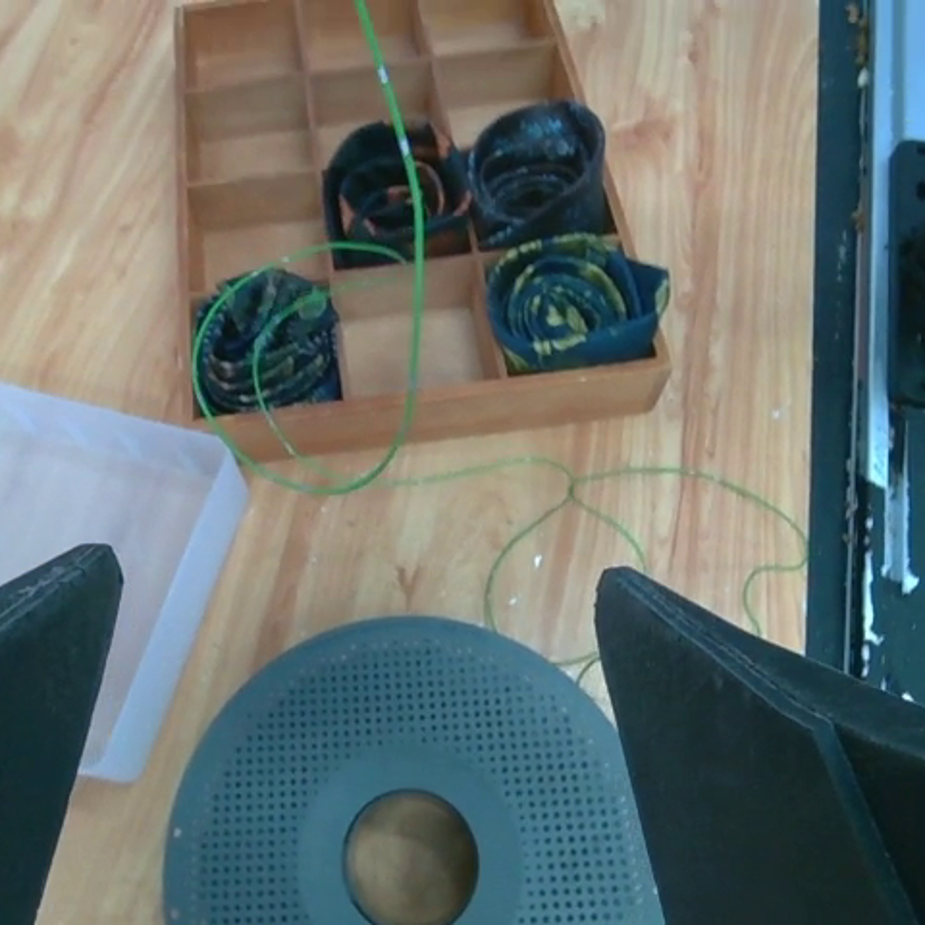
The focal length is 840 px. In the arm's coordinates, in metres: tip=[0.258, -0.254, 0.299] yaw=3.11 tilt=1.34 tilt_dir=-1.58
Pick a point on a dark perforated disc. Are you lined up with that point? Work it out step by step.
Dark perforated disc: at (407, 704)
Spot straight below the gripper: (417, 755)
Offset right in the picture ≈ -0.004 m
Offset up in the picture ≈ 0.021 m
Picture right, in the arm's axes = (cos(yaw), sin(yaw)) = (cos(3.11), sin(3.11)) = (-1.000, 0.032)
Picture up, in the arm's axes = (-sin(yaw), cos(yaw)) = (-0.032, -1.000)
Move = offset right · picture right + offset up · picture up = -0.004 · (-1.000, 0.032) + 0.021 · (-0.032, -1.000) = (0.003, -0.021) m
Target = tip + move = (0.258, -0.254) + (0.003, -0.021) = (0.261, -0.275) m
Length of the move = √(0.003² + (-0.021)²) = 0.021 m
Lined up (within 0.02 m)? 0.021 ≥ 0.02, so no
